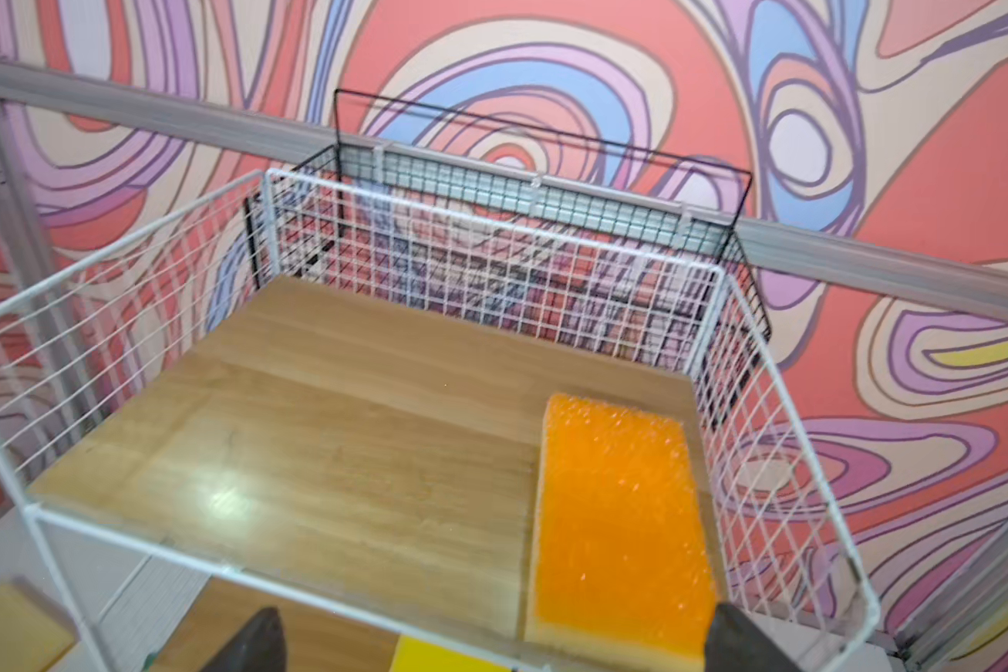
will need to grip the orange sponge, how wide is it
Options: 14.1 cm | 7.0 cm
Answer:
7.0 cm
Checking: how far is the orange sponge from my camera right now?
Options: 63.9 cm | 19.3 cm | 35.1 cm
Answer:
19.3 cm
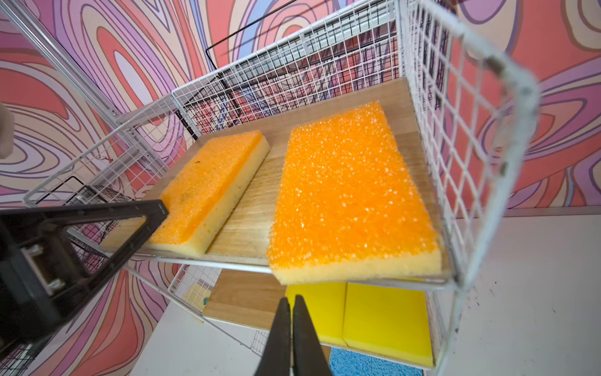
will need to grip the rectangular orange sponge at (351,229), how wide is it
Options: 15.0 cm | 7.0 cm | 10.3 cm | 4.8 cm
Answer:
7.0 cm
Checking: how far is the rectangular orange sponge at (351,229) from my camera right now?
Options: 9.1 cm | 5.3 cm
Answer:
9.1 cm
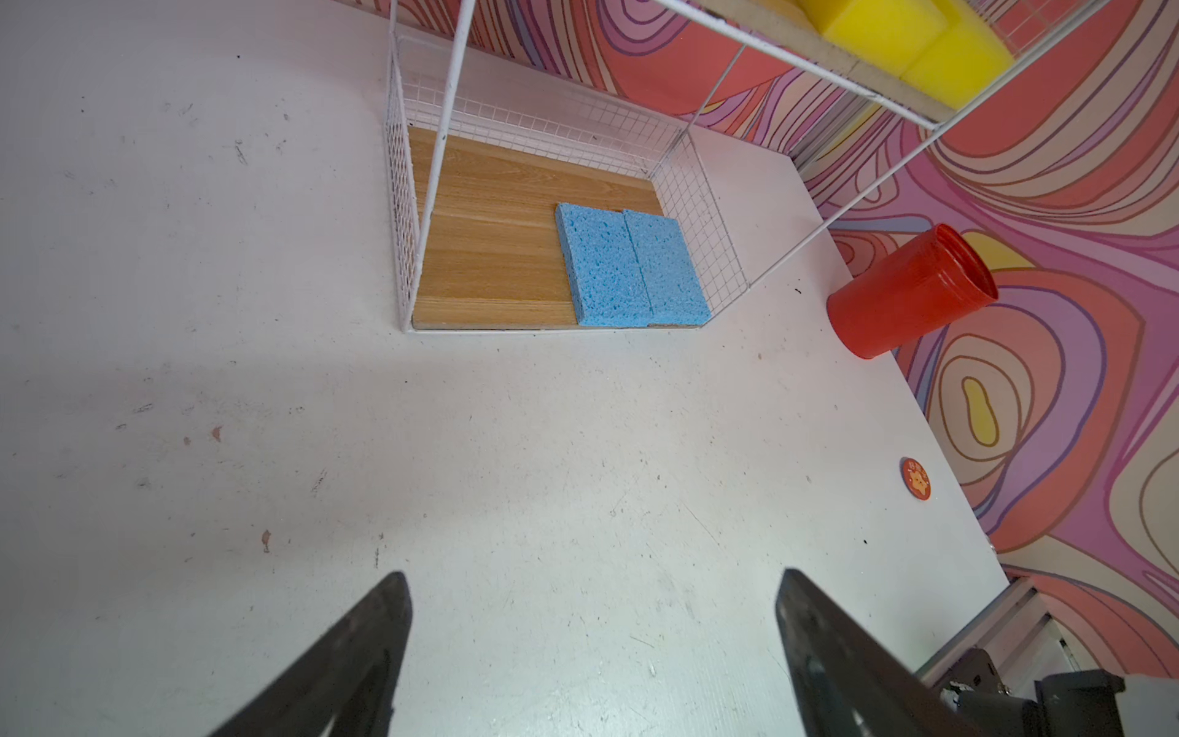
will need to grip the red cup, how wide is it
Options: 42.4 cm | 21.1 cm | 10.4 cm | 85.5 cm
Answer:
10.4 cm
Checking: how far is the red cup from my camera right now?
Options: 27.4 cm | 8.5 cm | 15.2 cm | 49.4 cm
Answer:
49.4 cm
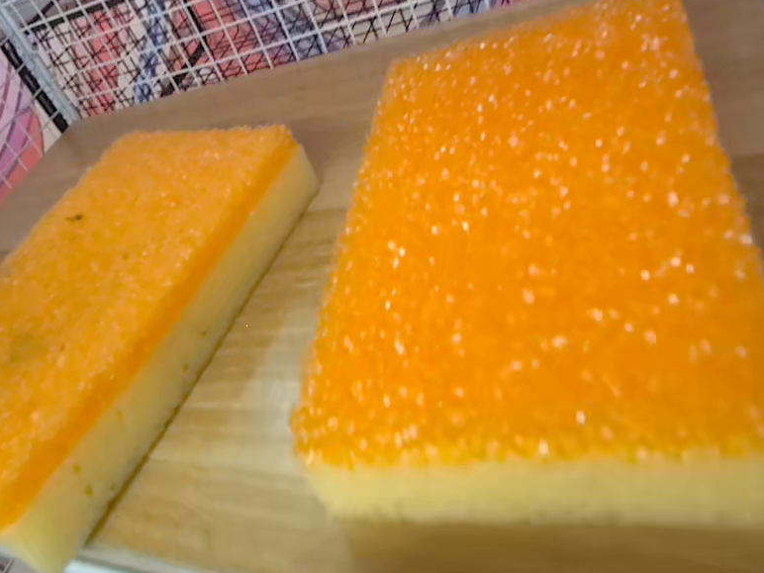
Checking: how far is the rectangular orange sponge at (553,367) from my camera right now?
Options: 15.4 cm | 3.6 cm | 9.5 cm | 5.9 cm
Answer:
9.5 cm
